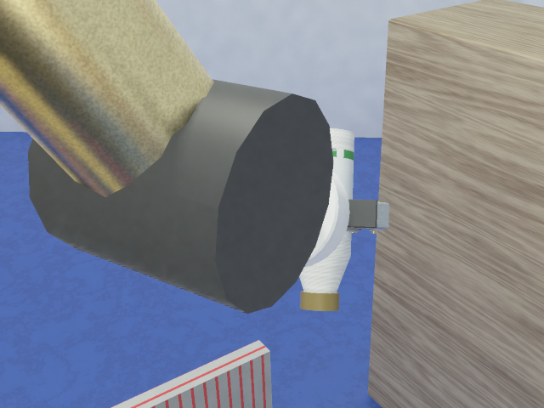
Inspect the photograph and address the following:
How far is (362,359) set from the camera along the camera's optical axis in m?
2.036

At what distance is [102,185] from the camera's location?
20.5cm

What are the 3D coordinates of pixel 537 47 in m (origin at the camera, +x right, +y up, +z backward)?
(0.473, 0.279, -1.169)

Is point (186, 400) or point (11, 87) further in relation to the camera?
point (186, 400)

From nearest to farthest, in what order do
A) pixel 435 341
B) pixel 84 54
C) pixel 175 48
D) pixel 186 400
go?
pixel 84 54
pixel 175 48
pixel 186 400
pixel 435 341

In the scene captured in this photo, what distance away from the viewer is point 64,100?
18.3cm

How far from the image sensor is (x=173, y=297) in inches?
92.44

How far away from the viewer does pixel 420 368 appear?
165.2 cm

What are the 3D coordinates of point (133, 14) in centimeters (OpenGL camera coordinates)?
(-3.9, 5.4, -18.6)

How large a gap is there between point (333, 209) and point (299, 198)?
130 millimetres

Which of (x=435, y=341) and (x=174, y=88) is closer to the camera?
(x=174, y=88)

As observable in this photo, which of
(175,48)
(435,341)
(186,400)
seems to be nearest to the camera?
(175,48)

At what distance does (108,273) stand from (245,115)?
2.394 meters

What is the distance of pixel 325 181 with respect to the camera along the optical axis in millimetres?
243

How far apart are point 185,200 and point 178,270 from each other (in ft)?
0.088

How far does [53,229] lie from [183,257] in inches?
2.48

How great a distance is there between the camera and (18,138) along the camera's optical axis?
3.679m

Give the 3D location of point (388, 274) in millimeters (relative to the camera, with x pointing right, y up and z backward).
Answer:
(292, -179, -1652)

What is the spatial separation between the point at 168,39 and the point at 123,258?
0.074 metres

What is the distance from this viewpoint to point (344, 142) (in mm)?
497

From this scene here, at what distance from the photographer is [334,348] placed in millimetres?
2087

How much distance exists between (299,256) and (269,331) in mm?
1971
